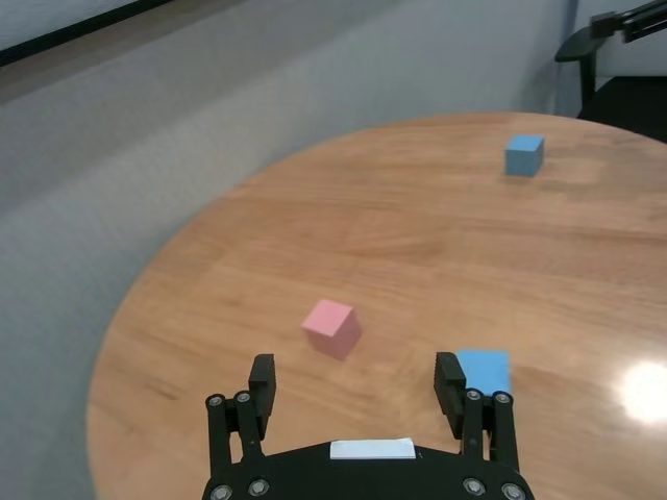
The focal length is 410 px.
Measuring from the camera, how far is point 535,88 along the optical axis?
118.1 centimetres

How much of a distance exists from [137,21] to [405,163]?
0.351 meters

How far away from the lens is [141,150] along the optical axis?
501mm

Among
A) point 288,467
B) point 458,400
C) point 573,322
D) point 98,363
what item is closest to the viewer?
point 288,467

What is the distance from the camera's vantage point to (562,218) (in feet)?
1.185

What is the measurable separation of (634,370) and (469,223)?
18.5 cm

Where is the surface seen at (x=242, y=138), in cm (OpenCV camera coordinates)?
(-12.5, -16.8, 59.0)

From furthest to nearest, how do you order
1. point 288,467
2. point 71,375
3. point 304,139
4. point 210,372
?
point 304,139 → point 71,375 → point 210,372 → point 288,467

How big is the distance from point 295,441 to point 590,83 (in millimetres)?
1265

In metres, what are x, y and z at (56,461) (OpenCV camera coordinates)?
(-0.364, 0.278, 0.542)

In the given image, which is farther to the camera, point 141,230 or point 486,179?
point 141,230

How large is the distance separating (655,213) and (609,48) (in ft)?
3.638

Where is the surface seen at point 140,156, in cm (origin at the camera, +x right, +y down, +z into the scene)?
(-23.3, -12.0, 50.2)

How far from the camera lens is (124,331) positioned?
1.360 ft

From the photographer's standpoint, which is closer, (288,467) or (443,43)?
(288,467)

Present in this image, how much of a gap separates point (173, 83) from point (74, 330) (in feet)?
1.090

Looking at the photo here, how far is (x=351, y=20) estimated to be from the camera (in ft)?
2.168

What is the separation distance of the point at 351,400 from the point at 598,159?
1.140 feet

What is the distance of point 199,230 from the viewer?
0.533 m

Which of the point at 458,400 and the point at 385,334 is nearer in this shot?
the point at 458,400

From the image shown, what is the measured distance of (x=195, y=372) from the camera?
34.5 cm

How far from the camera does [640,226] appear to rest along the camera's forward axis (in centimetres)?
33.0

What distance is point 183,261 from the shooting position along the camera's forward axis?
1.592 feet
